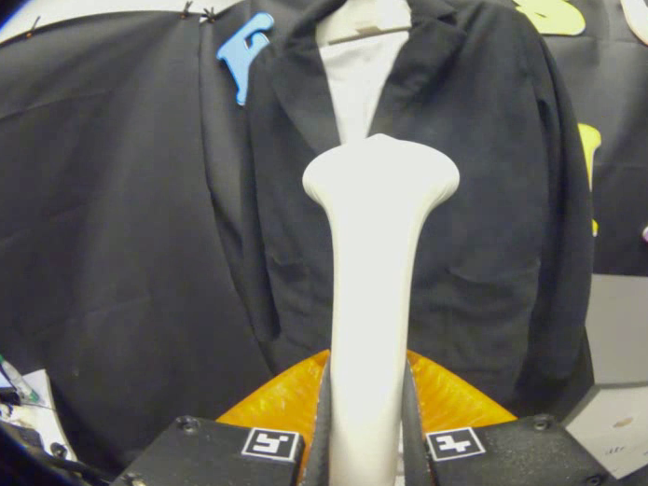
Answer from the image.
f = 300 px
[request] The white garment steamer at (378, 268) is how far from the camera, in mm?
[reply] 129 mm
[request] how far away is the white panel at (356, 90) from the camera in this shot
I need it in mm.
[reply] 295 mm
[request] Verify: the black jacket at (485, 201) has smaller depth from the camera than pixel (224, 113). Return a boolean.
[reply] true
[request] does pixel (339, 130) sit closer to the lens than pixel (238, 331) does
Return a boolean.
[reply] true
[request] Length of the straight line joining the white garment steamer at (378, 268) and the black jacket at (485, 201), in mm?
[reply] 207 mm
